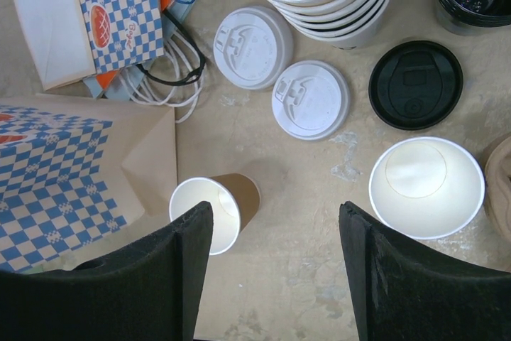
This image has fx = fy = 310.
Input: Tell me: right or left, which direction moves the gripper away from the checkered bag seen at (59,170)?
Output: right
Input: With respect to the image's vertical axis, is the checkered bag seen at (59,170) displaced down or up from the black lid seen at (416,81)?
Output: down
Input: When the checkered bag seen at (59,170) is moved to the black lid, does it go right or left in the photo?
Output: right
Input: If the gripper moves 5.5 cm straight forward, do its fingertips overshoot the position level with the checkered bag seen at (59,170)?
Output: no
